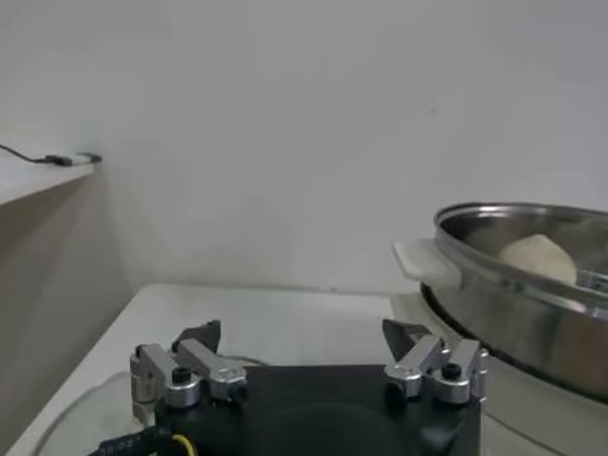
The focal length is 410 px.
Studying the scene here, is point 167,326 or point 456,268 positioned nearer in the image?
point 456,268

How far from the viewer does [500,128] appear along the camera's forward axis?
68.0 centimetres

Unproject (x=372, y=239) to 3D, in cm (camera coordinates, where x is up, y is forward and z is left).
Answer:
(-2.1, 73.5, -11.9)

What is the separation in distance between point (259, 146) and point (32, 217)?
448 millimetres

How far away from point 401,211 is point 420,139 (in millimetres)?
123

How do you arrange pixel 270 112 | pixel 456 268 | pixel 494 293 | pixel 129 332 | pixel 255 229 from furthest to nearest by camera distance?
pixel 255 229 → pixel 270 112 → pixel 129 332 → pixel 456 268 → pixel 494 293

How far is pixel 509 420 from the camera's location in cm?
32.5

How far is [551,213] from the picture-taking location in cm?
50.9

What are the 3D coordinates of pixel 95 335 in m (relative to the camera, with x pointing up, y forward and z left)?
(-0.217, 0.799, 0.423)

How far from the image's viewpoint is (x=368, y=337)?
60.9cm

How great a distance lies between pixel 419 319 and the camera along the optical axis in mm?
387

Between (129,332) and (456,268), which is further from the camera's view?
(129,332)

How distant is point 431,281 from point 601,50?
54.8cm

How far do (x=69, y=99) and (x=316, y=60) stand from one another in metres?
0.419

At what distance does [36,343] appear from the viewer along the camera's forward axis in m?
0.805

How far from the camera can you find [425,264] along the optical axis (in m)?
0.370

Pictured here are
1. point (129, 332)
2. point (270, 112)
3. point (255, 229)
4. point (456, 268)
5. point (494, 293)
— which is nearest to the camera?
point (494, 293)

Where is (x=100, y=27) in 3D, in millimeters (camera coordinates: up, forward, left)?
(321, 637, 327)

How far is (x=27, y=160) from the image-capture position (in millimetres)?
598

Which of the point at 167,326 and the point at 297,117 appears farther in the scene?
the point at 297,117

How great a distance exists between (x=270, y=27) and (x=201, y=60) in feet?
0.398

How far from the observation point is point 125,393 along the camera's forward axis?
0.452m

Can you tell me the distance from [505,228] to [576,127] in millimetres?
312
